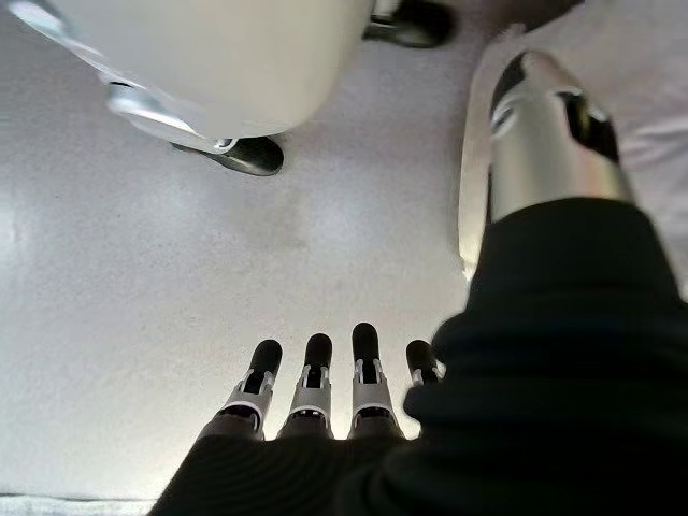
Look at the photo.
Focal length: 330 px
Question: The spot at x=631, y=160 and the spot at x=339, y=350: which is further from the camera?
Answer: The spot at x=339, y=350 lies farther out.

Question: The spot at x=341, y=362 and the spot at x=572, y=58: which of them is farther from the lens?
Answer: The spot at x=341, y=362.

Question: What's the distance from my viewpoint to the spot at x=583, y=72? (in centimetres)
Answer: Estimated at 33.6 cm.

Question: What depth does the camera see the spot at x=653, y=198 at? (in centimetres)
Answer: Around 28.8 cm.

